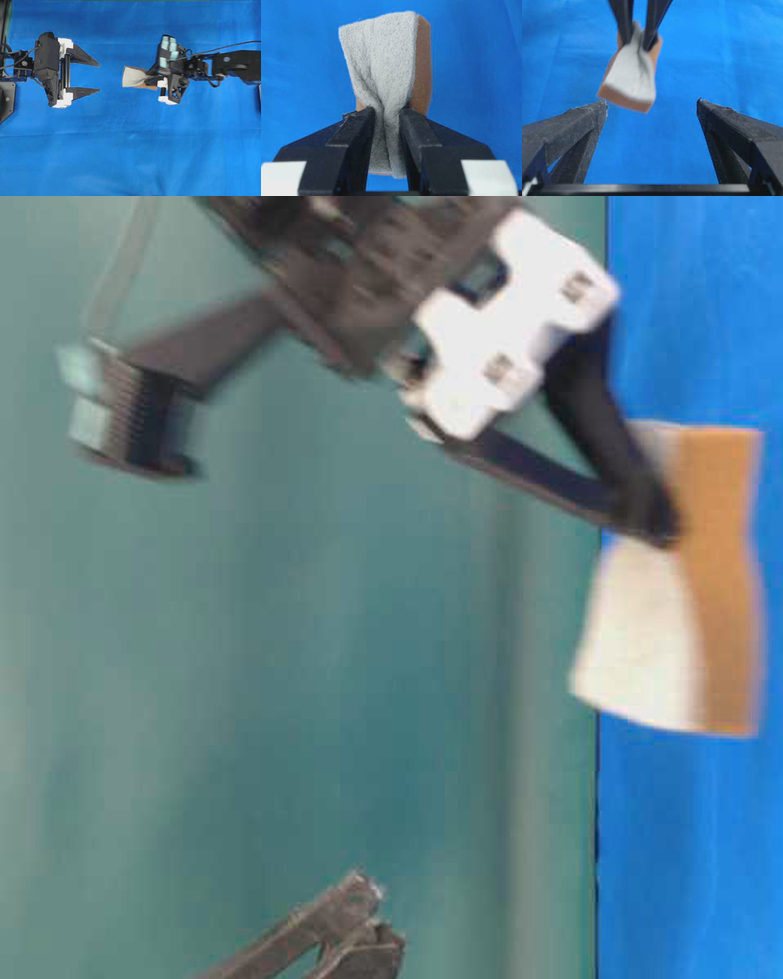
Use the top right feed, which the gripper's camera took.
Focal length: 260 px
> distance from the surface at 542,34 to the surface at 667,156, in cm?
29.5 cm
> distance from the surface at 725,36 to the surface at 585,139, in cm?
34.9 cm
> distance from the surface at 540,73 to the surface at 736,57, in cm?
30.7 cm
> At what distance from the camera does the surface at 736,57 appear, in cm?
40.5 cm
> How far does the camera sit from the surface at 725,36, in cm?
42.5 cm
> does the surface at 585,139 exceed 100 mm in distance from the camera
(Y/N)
Y
